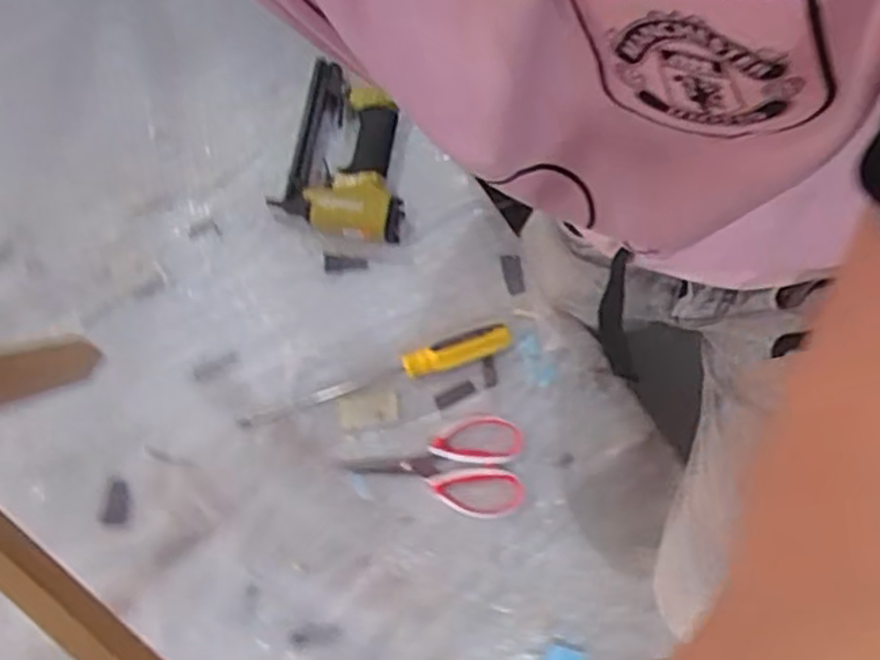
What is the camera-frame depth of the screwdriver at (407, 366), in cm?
80.7
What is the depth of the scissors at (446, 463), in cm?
79.9
